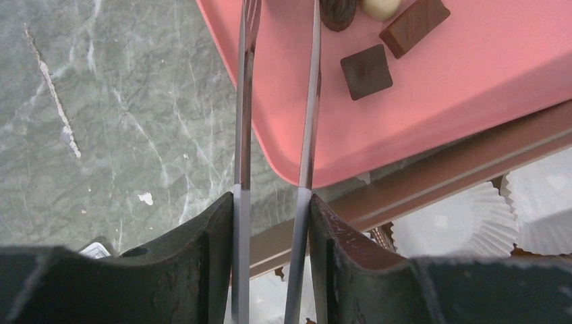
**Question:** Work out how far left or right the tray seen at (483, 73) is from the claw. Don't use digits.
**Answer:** Thirteen centimetres to the right.

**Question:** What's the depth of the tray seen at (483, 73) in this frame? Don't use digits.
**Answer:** Nineteen centimetres.

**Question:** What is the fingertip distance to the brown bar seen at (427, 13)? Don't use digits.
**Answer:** Fourteen centimetres.

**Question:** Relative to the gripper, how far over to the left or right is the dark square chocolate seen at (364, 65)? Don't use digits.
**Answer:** Five centimetres to the right.

